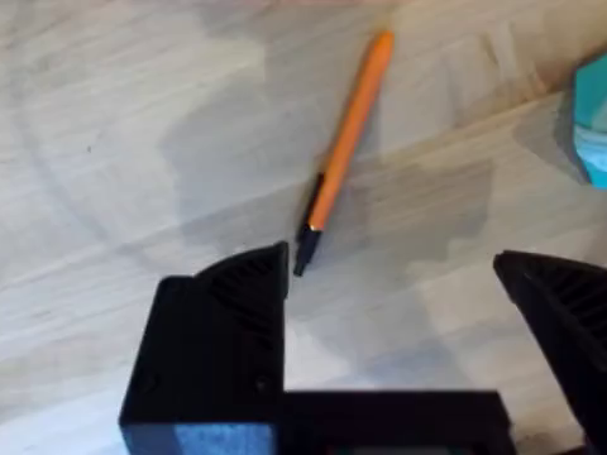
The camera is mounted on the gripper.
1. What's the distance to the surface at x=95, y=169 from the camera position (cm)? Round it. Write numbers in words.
Twenty-five centimetres
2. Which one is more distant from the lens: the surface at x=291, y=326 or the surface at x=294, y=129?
The surface at x=291, y=326
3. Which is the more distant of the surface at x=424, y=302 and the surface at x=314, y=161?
The surface at x=424, y=302
